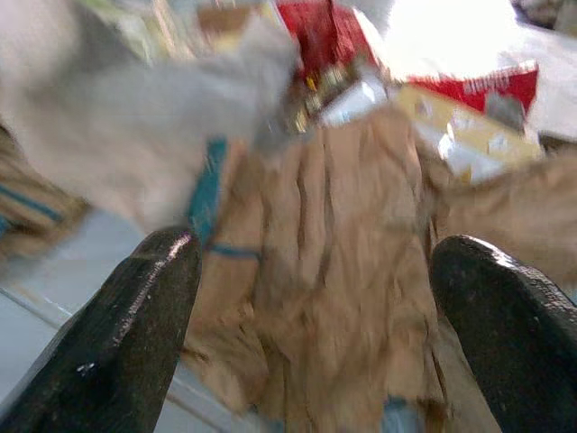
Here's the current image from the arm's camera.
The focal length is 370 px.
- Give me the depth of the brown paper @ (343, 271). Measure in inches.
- 4.7 inches
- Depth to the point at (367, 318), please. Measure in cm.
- 11.0 centimetres
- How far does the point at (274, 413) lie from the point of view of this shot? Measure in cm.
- 10.4 centimetres
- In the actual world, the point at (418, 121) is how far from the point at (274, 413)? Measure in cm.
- 15.0 centimetres
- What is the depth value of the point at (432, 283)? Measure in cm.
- 9.9 centimetres
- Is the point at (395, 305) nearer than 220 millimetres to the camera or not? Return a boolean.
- True
